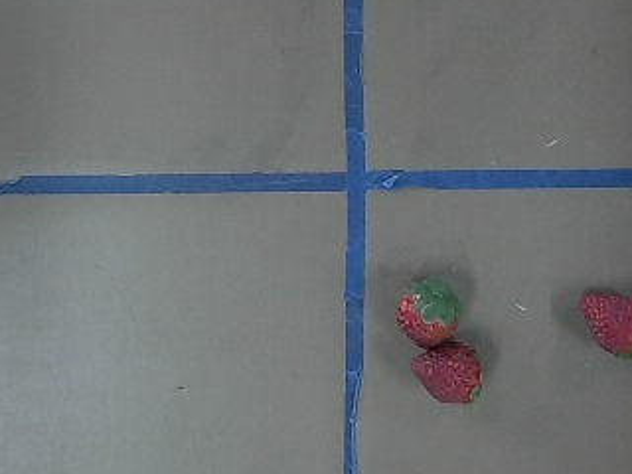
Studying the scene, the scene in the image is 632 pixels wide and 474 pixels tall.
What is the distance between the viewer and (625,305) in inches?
18.39

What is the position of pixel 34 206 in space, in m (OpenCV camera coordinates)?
(-0.145, -0.016, 0.471)

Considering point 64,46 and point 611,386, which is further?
point 611,386

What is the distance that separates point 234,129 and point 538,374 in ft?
0.68

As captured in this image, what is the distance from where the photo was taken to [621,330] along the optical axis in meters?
0.46

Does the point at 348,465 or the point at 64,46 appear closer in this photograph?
the point at 64,46

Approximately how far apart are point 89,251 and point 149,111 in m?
0.08

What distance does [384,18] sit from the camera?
1.518 feet

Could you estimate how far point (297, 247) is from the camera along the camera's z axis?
1.570 ft

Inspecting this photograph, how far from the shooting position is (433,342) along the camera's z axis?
1.521 feet

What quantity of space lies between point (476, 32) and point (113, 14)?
18.5cm

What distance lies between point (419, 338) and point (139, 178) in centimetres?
16.4

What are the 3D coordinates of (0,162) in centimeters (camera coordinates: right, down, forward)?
(-16.2, -3.8, 46.7)

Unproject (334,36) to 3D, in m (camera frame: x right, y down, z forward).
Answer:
(0.010, -0.102, 0.463)

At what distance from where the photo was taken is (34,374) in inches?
19.02

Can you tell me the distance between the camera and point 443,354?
46.5 cm

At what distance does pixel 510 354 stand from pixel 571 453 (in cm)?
6.4

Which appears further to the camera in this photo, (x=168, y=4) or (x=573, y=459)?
(x=573, y=459)

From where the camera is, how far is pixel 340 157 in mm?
472

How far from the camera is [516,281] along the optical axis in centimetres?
48.5

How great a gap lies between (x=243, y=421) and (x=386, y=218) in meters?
0.13
